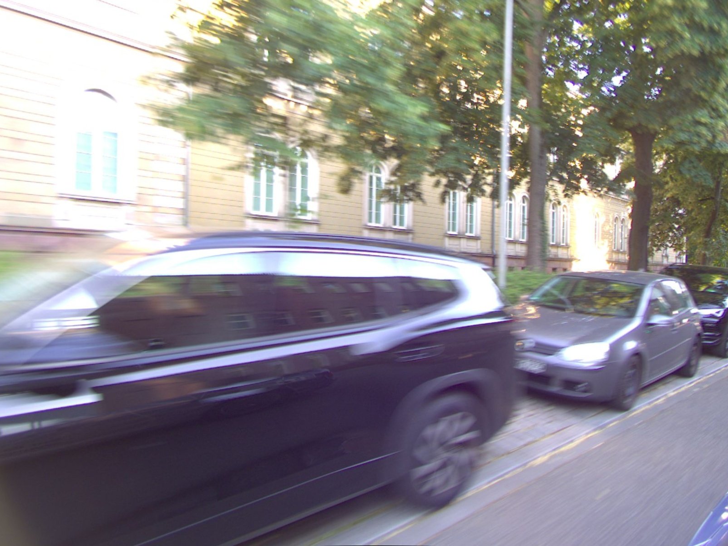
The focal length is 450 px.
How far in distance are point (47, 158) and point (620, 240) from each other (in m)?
45.8

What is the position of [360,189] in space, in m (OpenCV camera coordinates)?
(-0.17, -3.96, 22.38)

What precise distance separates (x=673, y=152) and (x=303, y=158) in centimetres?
1892

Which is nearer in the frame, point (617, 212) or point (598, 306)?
point (598, 306)

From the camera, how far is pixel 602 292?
22.1ft

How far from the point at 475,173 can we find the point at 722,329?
9.25 meters

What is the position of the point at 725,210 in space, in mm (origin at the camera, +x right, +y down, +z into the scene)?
(19401, -3232, 23580)

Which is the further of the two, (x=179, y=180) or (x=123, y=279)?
(x=179, y=180)

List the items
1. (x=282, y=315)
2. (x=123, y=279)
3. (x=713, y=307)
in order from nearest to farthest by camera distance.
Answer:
(x=123, y=279), (x=282, y=315), (x=713, y=307)

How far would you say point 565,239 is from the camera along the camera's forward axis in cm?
3687

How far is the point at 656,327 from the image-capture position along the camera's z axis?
5174 millimetres

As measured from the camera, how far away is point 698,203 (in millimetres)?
25051

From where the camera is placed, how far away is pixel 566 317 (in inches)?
205

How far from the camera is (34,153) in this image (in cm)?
1374

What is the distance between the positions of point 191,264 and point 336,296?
1.45 meters

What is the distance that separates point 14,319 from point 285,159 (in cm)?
418

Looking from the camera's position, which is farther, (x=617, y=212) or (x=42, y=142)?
(x=617, y=212)

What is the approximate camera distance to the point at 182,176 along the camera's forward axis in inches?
644

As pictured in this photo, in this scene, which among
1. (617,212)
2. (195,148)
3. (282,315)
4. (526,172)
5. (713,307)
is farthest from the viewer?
(617,212)

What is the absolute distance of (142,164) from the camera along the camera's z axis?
615 inches

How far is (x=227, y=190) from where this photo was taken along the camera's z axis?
1812 centimetres

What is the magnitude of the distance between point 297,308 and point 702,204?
25.7 m

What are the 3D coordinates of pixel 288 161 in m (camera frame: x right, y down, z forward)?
(-0.94, -1.34, 5.64)
